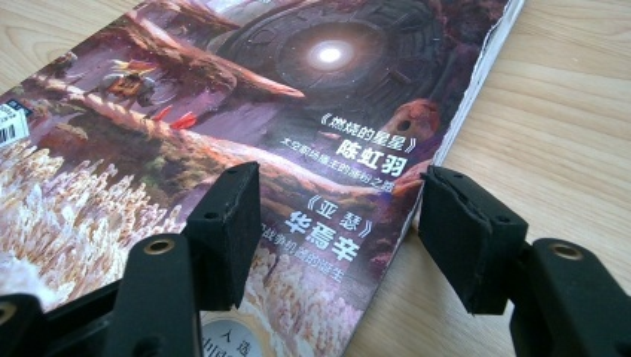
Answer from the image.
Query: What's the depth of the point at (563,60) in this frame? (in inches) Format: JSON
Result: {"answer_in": 5.9}
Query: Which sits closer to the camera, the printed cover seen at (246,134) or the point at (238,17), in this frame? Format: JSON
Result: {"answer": "printed cover seen at (246,134)"}
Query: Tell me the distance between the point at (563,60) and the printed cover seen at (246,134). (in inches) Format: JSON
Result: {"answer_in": 5.9}
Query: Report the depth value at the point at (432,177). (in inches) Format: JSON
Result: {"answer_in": 3.6}
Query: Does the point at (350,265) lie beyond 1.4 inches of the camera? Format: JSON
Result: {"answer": true}
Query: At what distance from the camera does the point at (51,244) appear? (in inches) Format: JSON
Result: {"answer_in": 4.0}
